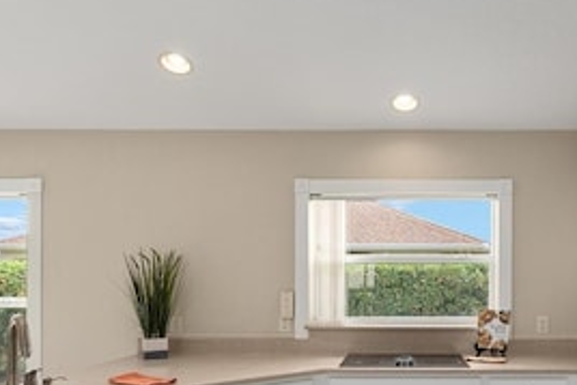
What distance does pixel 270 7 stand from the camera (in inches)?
107

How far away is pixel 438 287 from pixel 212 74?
1.79 metres

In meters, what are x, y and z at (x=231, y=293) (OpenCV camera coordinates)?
(-0.33, 0.66, 3.55)

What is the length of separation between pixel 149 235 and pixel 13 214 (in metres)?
0.89

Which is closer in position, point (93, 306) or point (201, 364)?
point (201, 364)

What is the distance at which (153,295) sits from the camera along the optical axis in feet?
11.4

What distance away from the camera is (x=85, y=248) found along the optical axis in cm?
375

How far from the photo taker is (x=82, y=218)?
378 cm

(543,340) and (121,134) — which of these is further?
(121,134)

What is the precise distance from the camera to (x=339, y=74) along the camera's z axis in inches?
120

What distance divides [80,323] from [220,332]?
0.86 metres

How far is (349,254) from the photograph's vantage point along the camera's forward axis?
3.54 m

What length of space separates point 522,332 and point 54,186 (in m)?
3.04

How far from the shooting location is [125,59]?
10.4 feet

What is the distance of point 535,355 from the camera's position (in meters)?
3.00

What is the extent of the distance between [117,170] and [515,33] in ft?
8.22

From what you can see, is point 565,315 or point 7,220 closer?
point 565,315

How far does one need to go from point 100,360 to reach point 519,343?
2.63 m

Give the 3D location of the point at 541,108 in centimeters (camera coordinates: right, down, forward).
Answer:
(148, -49, 306)

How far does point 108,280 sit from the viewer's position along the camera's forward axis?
3.69 metres

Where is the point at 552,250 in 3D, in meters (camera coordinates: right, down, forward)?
(1.64, 0.35, 3.13)
